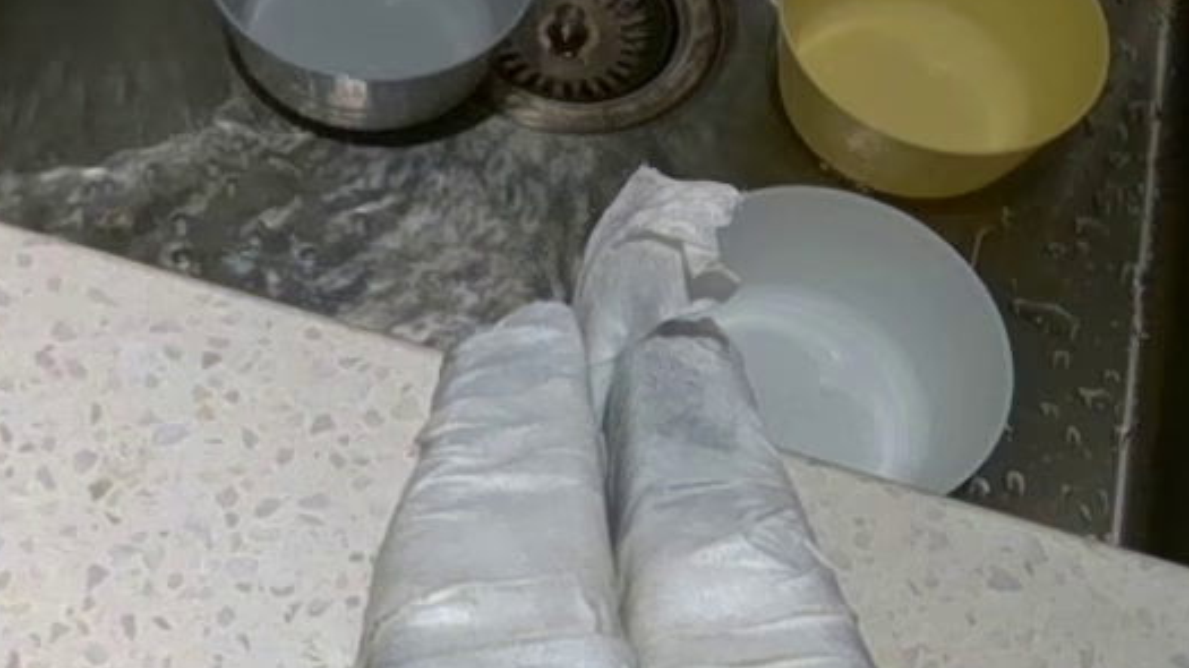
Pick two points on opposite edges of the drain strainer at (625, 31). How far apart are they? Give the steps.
True size ≈ 7.2 cm
Edges: (533, 9), (716, 53)
Apparent size = √((716 − 533)² + (53 − 9)²) = 188 px
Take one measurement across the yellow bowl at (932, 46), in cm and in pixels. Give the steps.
True size ≈ 11.4 cm
Edges: (780, 46), (1106, 46)
Apparent size = 1106 − 780 = 326 px
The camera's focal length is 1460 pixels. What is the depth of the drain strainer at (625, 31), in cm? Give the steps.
Distance = focal length × true size / apparent size = 1460 × 7.2 / 188 = 55.9 cm
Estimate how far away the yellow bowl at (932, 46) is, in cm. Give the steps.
Distance = focal length × true size / apparent size = 1460 × 11.4 / 326 = 51.1 cm
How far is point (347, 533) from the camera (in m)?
0.23
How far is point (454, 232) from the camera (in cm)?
51.4
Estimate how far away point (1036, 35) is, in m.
0.53
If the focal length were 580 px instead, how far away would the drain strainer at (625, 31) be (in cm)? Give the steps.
Distance = focal length × true size / apparent size = 580 × 7.2 / 188 = 22.2 cm
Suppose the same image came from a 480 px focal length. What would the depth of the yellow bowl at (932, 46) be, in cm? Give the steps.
Distance = focal length × true size / apparent size = 480 × 11.4 / 326 = 16.8 cm
